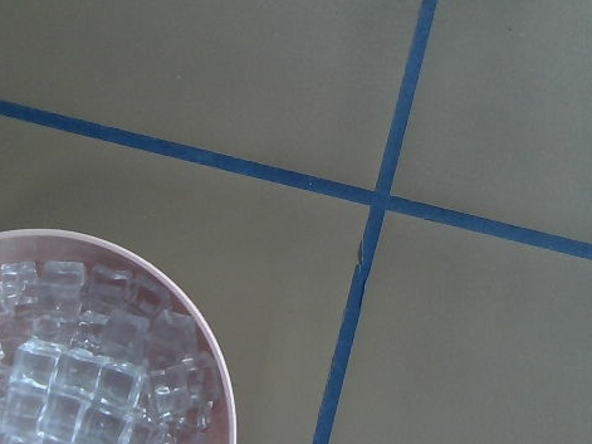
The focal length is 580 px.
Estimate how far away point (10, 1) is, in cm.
40.0
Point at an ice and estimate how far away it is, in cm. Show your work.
Position in the image: (37, 357)
Edge pixels: (30, 384), (41, 340)
Span in the image = √((41 - 30)² + (384 - 340)²) = 45 px
Real span ≈ 2.4 cm
Depth = focal length · real span / span in the image = 580 · 2.4 / 45 = 30.9 cm
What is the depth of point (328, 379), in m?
0.380
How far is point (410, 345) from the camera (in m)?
0.381
